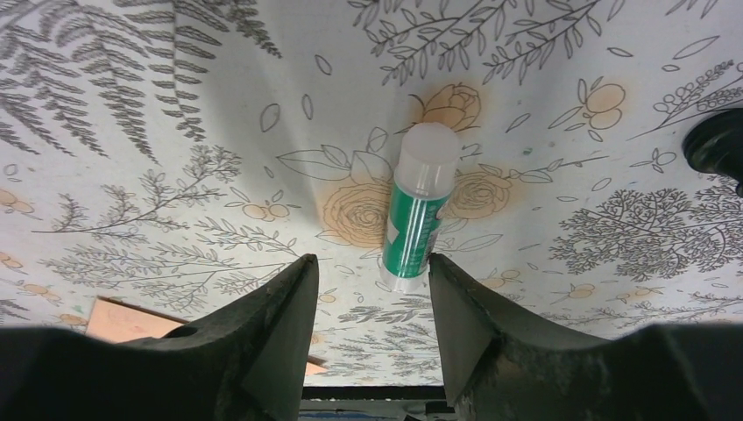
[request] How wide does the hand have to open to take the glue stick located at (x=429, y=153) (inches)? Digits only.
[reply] 0.7
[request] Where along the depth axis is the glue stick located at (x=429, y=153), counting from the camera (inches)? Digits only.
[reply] 4.4
